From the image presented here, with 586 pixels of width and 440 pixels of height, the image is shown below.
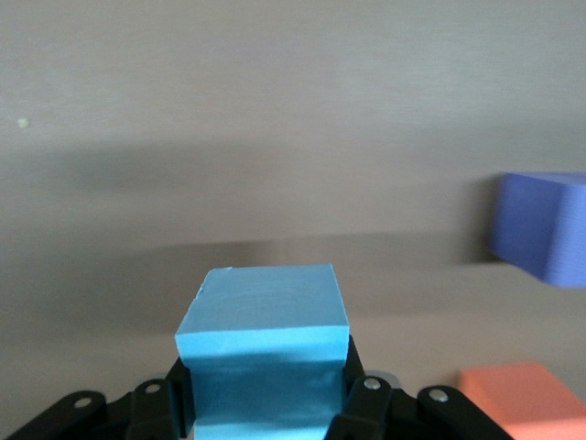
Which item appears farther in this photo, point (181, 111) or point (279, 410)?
point (181, 111)

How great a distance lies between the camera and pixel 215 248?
0.25 meters

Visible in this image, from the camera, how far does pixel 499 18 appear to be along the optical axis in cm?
21.9

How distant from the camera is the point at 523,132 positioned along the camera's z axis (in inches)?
9.37

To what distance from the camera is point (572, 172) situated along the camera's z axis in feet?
0.81

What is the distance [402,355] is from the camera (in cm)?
28.4

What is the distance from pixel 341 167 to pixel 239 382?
156 mm

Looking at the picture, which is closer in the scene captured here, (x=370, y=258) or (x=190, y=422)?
(x=190, y=422)

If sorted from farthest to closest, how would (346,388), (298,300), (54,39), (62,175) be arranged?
(62,175) > (54,39) > (298,300) > (346,388)

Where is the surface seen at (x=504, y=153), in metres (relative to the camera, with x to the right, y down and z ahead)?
(0.144, -0.046, 0.241)

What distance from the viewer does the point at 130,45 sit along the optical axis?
0.21 m

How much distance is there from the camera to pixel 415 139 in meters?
0.24

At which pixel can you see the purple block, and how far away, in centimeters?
[542, 225], 20.6 centimeters

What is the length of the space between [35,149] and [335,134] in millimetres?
195

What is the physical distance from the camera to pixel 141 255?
25.0cm

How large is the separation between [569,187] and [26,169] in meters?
0.33

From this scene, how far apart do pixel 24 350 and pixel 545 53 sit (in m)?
0.42

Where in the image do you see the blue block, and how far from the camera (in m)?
[265,344], 0.123 m

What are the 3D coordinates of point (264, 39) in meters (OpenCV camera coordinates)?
(-0.019, -0.111, 0.216)
